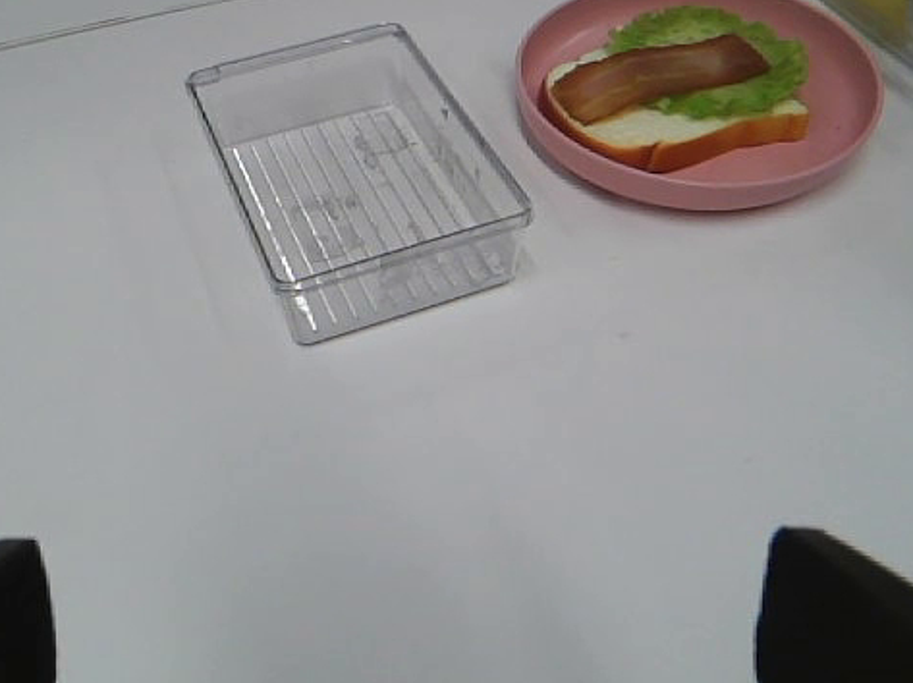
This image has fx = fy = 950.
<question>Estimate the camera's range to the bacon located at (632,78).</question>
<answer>55.5cm.</answer>
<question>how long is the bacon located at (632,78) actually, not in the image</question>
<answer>12.5cm.</answer>
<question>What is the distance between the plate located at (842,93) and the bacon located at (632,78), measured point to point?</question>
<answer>12.8cm.</answer>
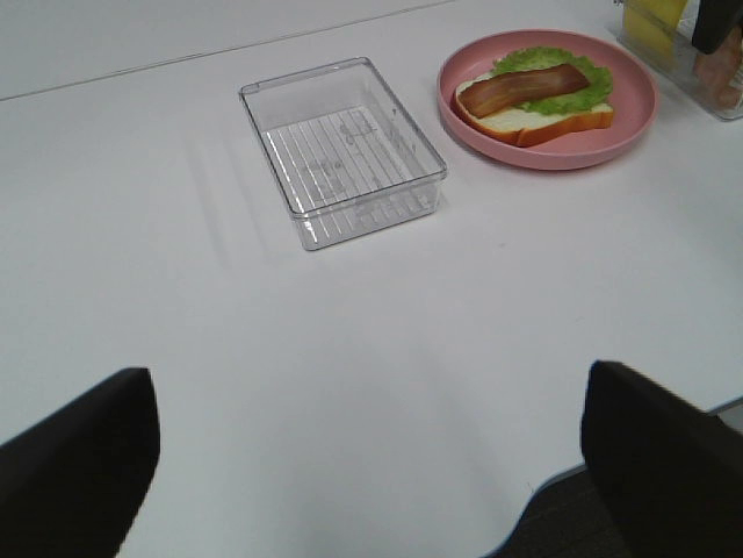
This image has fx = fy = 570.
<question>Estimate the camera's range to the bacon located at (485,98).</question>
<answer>55.3cm.</answer>
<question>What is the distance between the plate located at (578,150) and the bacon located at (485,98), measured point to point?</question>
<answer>10.0cm.</answer>
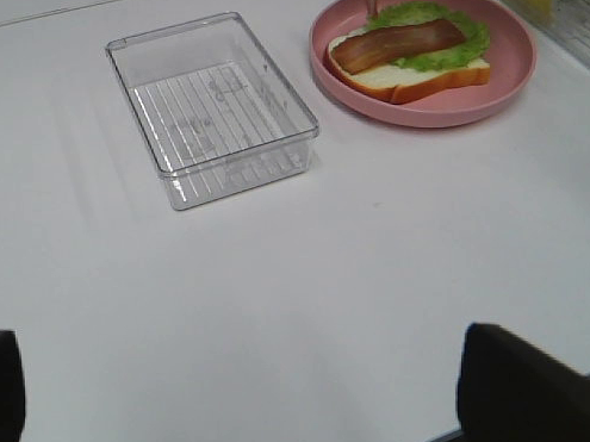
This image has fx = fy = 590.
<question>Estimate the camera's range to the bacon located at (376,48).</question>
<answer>55.4cm.</answer>
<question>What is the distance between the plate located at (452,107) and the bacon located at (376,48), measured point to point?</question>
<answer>8.9cm.</answer>
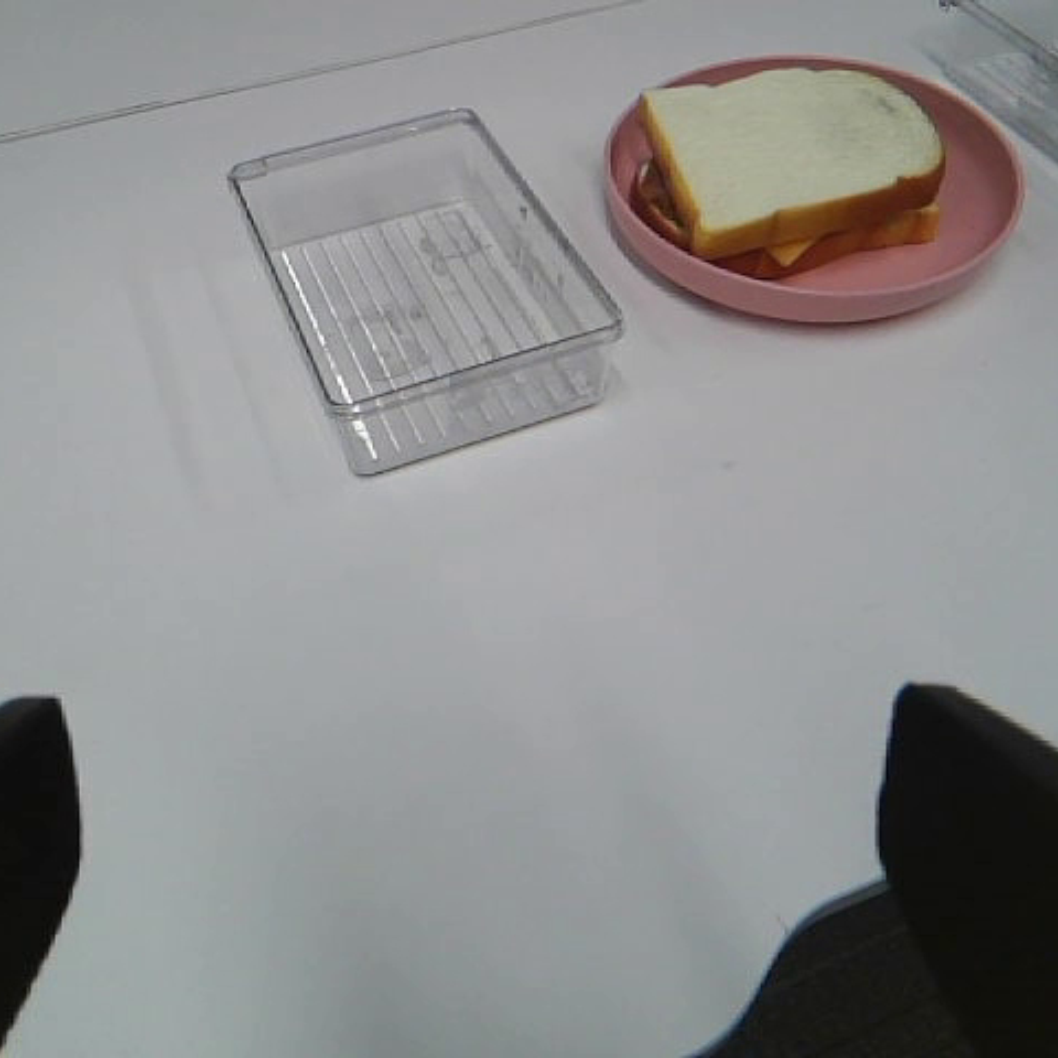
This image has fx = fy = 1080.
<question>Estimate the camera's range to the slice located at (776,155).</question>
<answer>53.7cm.</answer>
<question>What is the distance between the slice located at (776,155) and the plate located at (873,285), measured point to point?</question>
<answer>8.0cm.</answer>
